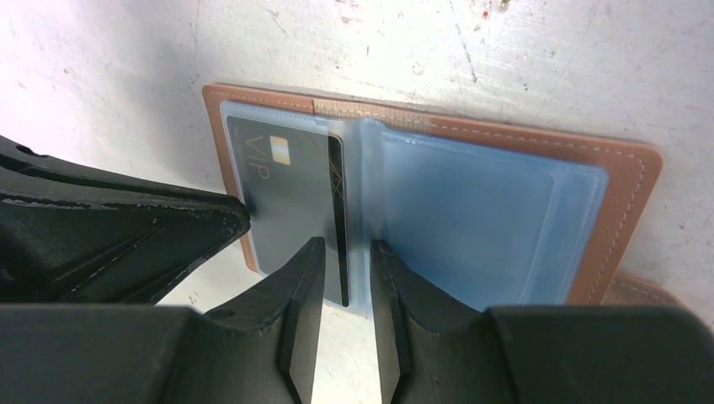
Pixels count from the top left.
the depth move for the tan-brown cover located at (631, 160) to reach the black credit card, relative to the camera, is farther
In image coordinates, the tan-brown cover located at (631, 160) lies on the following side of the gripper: right.
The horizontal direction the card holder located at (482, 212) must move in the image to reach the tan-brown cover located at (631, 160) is right.
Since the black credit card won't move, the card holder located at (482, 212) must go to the left in the image to meet it.
